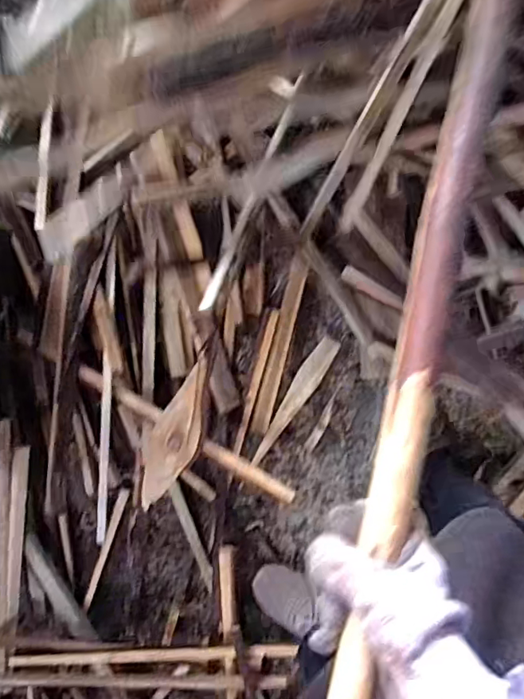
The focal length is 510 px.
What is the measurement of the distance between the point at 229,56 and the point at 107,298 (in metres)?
0.49

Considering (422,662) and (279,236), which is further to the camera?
(279,236)

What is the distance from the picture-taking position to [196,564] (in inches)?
35.74

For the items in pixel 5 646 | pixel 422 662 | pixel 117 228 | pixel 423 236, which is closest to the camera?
pixel 422 662

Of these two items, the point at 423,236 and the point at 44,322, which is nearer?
the point at 423,236

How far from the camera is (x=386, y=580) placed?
304 millimetres

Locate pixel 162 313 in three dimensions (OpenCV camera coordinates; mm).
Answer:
(-162, -59, 839)

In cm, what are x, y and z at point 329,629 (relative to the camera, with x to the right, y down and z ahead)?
(4.2, 17.6, 32.3)

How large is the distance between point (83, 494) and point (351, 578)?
71.8 centimetres

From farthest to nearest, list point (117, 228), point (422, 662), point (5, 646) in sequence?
point (5, 646), point (117, 228), point (422, 662)

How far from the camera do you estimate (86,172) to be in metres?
0.80

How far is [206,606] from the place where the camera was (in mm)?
927

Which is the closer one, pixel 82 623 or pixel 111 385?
pixel 111 385

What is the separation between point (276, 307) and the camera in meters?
0.85

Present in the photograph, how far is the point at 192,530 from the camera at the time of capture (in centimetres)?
88.1

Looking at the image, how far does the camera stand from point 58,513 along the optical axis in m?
0.89

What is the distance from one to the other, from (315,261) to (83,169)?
1.273ft

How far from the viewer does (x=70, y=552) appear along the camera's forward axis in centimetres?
91.7

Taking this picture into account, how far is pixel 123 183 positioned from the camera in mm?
807

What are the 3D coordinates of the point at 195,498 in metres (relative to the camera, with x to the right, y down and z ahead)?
(-0.114, 0.256, 0.880)

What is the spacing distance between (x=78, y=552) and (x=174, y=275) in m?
0.53

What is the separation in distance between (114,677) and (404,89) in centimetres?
101.1

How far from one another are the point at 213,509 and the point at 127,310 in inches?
14.54
